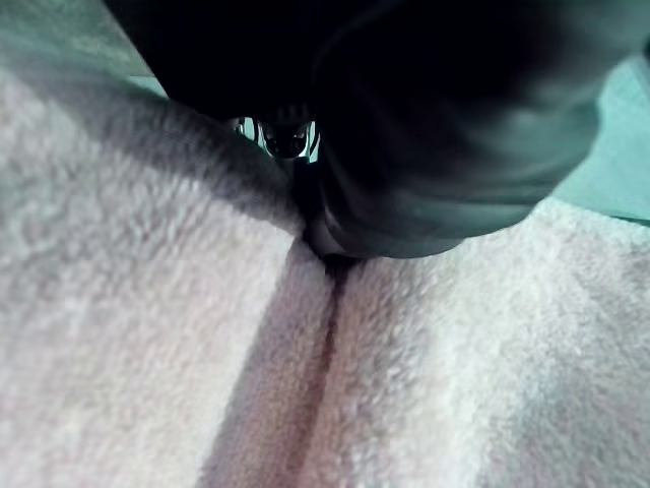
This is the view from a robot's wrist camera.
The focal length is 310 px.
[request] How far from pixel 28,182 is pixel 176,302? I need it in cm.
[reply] 4.5 cm
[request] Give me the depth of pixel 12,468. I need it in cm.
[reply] 6.3 cm
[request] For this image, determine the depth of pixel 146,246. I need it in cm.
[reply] 8.3 cm
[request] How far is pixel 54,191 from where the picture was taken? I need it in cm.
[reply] 7.7 cm
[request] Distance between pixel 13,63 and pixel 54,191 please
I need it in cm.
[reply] 3.3 cm
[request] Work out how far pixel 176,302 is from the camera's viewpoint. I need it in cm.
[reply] 8.5 cm
